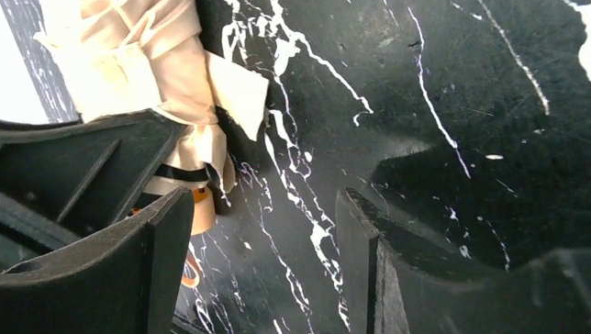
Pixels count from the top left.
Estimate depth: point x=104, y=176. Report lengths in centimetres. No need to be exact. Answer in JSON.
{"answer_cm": 19}
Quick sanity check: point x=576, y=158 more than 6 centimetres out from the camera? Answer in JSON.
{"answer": true}
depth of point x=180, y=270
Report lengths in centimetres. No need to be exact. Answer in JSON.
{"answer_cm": 13}
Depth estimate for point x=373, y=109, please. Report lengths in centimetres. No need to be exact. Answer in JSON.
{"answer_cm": 14}
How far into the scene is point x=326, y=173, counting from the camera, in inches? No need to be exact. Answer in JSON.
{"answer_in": 7}
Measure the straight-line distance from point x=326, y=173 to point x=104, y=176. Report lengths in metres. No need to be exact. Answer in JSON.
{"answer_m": 0.11}
